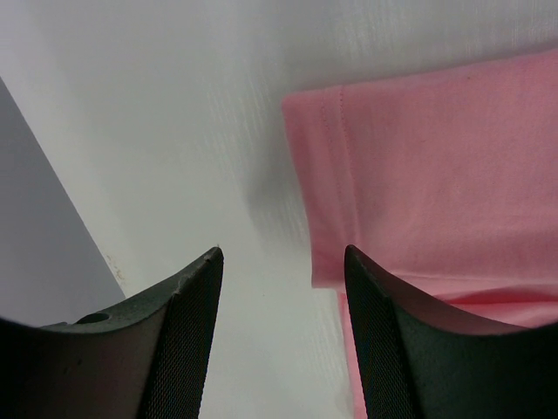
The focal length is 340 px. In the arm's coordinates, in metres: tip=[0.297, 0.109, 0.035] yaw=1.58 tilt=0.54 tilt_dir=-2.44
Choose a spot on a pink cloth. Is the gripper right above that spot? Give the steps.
Pink cloth: pixel (427, 170)
Spot straight below the gripper: (297, 227)
Offset right in the image ≈ 0.053 m
Offset up in the image ≈ 0.037 m
Image right, in the arm's axes = (cos(yaw), sin(yaw)) = (cos(1.58), sin(1.58)) = (-0.009, 1.000)
Image up, in the arm's axes = (-sin(yaw), cos(yaw)) = (-1.000, -0.009)
Move = offset right * image right + offset up * image up = 0.053 * (-0.009, 1.000) + 0.037 * (-1.000, -0.009) = (-0.037, 0.053) m
Target = tip + move = (0.297, 0.109) + (-0.037, 0.053) = (0.260, 0.162) m
Length of the move = sqrt((-0.037)^2 + 0.053^2) = 0.065 m
Lined up (within 0.02 m)? 0.065 >= 0.02, so no
